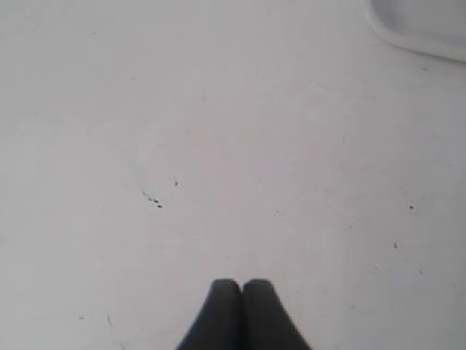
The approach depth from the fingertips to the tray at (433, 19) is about 25.2 centimeters.
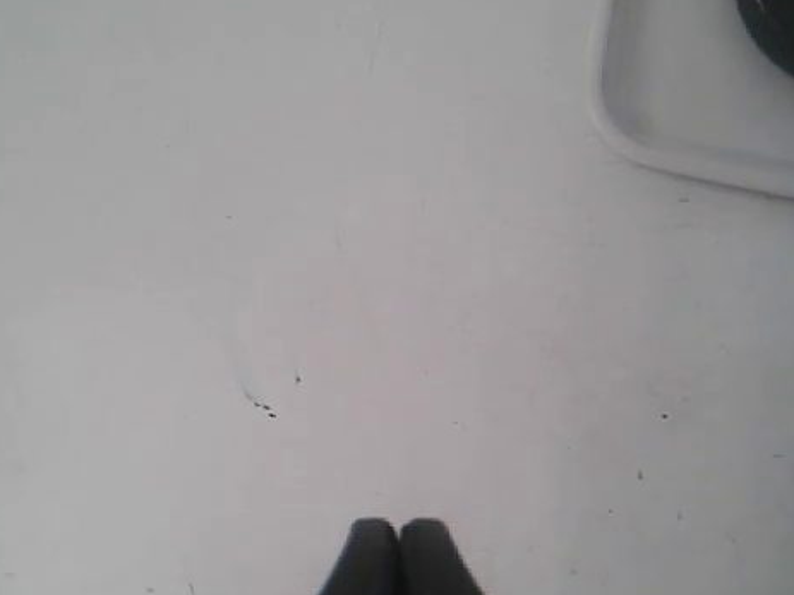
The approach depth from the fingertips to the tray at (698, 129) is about 25.0 centimeters.
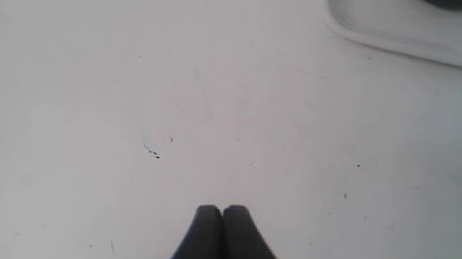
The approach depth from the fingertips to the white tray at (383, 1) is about 27.9 centimeters.
